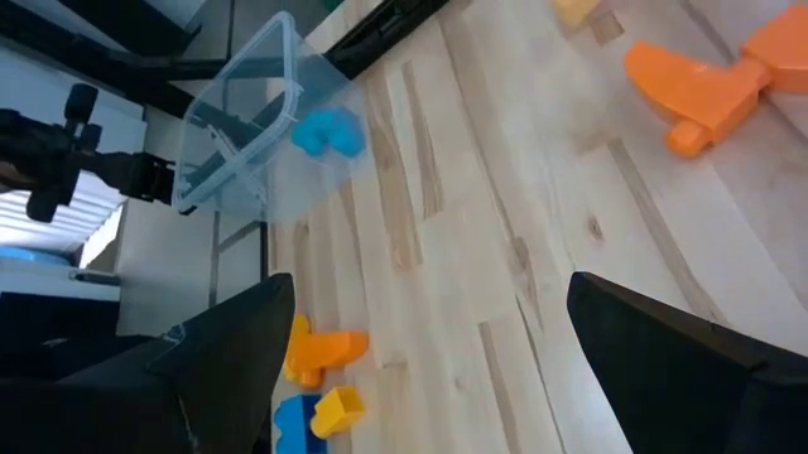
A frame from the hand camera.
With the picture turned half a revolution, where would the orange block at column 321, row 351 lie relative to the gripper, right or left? right
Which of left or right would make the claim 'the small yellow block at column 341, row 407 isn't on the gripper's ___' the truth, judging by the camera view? right
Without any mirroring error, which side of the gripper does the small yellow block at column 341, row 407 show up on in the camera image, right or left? left
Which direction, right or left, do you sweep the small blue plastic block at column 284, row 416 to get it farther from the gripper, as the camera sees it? left
